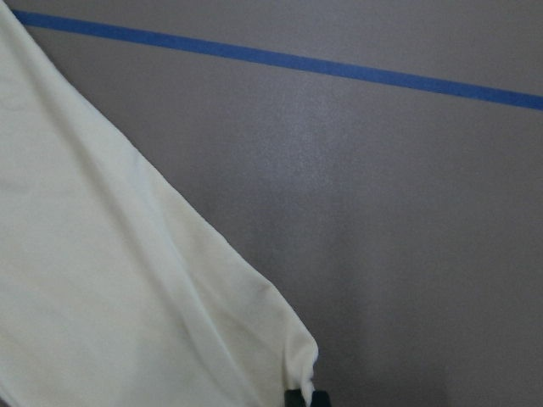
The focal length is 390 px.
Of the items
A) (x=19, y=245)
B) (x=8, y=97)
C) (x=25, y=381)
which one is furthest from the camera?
(x=8, y=97)

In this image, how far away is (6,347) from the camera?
0.17m

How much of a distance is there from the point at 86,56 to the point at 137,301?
0.16m

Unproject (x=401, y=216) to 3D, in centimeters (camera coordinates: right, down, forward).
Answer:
(6.7, 0.8, 20.4)

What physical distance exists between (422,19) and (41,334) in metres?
0.28

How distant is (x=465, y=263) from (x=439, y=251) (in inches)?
0.54

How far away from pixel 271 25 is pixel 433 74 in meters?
0.11

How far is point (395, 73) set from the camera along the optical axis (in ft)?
0.79

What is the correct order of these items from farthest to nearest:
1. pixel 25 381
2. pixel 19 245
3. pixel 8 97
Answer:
1. pixel 8 97
2. pixel 19 245
3. pixel 25 381

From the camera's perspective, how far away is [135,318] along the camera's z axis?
0.18m

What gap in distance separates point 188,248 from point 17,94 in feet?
0.45

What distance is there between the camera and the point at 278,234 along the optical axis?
198mm

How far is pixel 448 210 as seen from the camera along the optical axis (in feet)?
0.68

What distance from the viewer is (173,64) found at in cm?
24.1

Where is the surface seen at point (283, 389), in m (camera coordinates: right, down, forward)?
(0.005, 0.081, 0.170)

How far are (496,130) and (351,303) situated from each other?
13.6cm

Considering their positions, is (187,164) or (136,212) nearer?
(136,212)

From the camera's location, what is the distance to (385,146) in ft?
0.73

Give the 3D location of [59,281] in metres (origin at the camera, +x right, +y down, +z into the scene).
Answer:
(-0.100, 0.037, 0.184)

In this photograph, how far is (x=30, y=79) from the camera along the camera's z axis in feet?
0.74

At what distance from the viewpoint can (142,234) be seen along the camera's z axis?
189 mm

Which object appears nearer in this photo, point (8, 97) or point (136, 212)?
point (136, 212)
